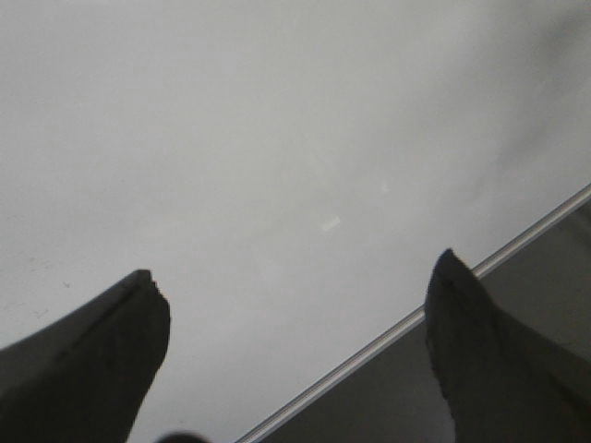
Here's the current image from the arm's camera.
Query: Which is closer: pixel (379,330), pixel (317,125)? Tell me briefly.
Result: Of pixel (379,330) and pixel (317,125), nearest the camera position is pixel (317,125).
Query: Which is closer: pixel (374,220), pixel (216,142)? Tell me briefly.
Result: Of pixel (374,220) and pixel (216,142), nearest the camera position is pixel (216,142).
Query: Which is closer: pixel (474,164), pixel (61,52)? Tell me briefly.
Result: Of pixel (474,164) and pixel (61,52), nearest the camera position is pixel (61,52).
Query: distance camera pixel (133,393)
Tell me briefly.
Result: The camera sees pixel (133,393) at a depth of 3.8 inches.
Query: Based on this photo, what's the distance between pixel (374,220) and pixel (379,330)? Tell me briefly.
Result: From pixel (374,220) to pixel (379,330) it is 4.7 inches.
